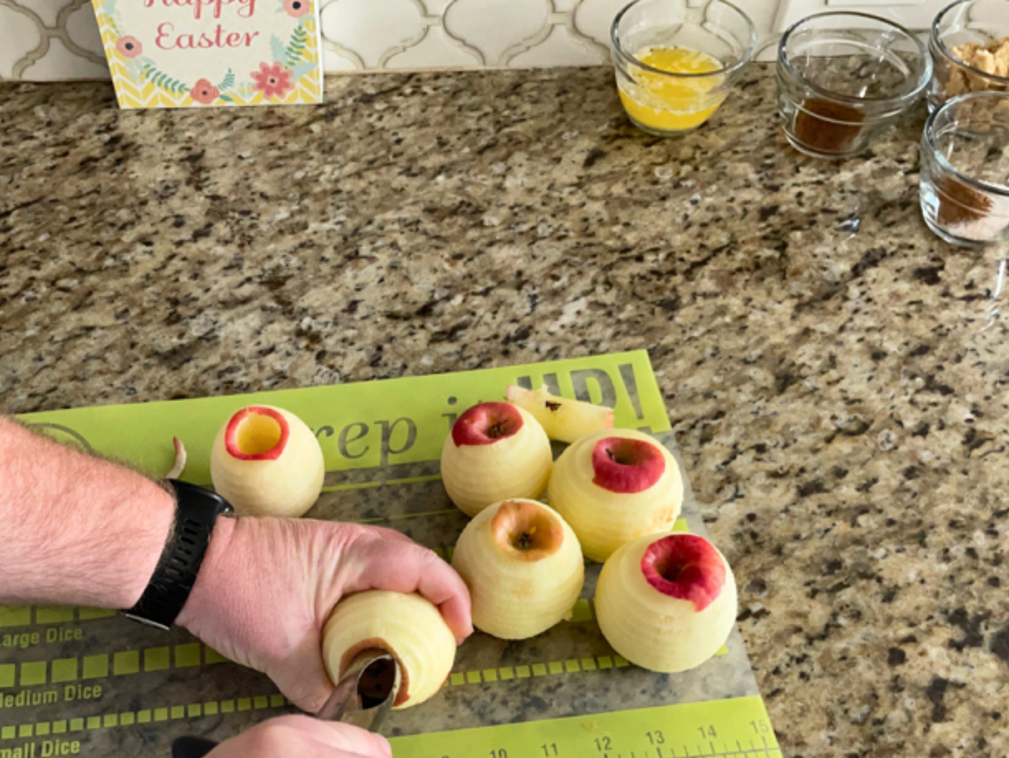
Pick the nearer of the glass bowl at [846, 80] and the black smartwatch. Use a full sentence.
Looking at the glass bowl at [846, 80] and the black smartwatch, what sits nearer the lens is the black smartwatch.
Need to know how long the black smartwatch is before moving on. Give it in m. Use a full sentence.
Tip to tip, the black smartwatch measures about 0.076 m.
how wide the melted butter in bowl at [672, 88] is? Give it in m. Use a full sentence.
The real-world width of the melted butter in bowl at [672, 88] is close to 0.071 m.
